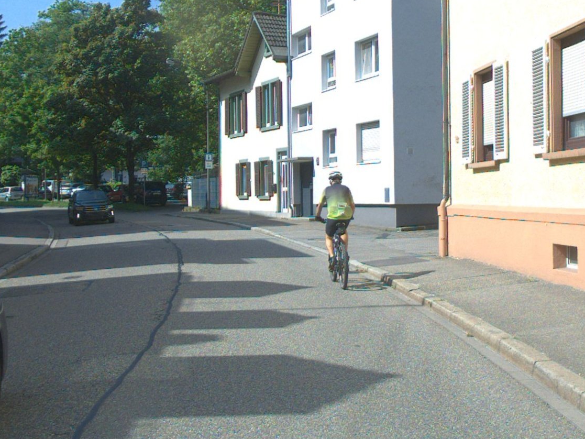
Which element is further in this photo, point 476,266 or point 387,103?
point 387,103

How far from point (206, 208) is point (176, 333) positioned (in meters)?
39.9

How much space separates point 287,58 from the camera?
35607 millimetres

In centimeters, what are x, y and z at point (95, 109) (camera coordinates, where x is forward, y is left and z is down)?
(5599, 1284, -685)

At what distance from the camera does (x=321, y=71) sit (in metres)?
32.8

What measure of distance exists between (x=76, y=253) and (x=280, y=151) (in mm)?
15668

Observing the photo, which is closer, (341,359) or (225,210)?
(341,359)

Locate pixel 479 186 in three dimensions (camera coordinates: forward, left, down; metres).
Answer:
(14.87, -3.33, -0.55)

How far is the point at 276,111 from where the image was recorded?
38088 mm

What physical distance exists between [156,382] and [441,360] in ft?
8.30

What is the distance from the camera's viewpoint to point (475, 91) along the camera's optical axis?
1496 centimetres

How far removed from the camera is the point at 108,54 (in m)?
53.1

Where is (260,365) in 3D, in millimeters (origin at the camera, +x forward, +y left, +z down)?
(7489, 279, 1215)

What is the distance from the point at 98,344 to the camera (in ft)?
28.9

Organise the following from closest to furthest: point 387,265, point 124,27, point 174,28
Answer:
point 387,265 < point 124,27 < point 174,28

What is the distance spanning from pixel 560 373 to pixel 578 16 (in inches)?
226

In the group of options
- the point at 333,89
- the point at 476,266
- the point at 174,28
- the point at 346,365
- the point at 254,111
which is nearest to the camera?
the point at 346,365

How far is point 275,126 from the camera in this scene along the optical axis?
3742 cm

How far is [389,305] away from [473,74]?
5.62 m

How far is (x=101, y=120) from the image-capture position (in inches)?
2213

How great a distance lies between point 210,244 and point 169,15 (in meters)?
39.7

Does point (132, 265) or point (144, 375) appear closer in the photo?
point (144, 375)

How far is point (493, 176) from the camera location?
14.1m
